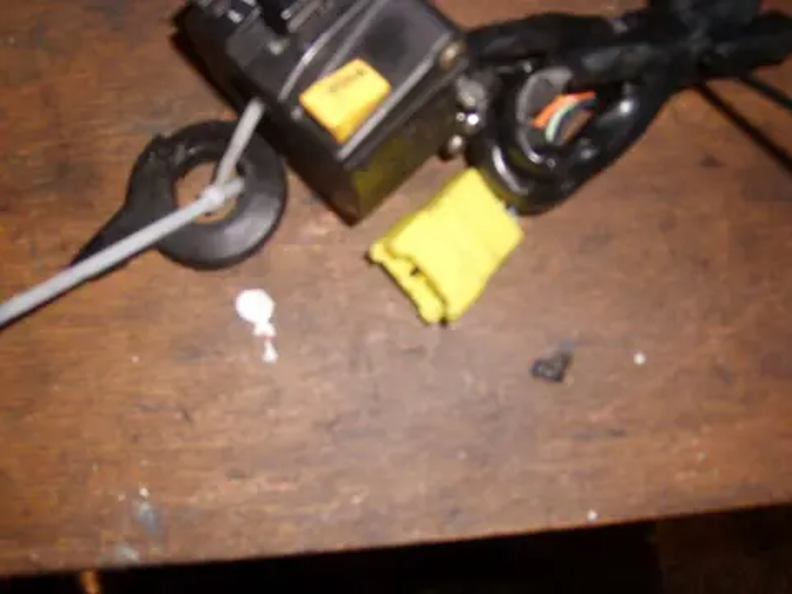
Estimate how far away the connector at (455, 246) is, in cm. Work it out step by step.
Edges: (401, 288), (506, 205)
Actual size ≈ 4.2 cm
Size in the image = sqrt((506 - 401)^2 + (288 - 205)^2) = 134 px
Focal length ≈ 800 px
Depth = focal length * actual size / size in the image = 800 * 4.2 / 134 = 25.1 cm
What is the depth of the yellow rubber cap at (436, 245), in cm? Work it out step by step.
Edges: (401, 288), (505, 204)
Actual size ≈ 4.2 cm
Size in the image = sqrt((505 - 401)^2 + (288 - 204)^2) = 134 px
Depth = focal length * actual size / size in the image = 800 * 4.2 / 134 = 25.1 cm
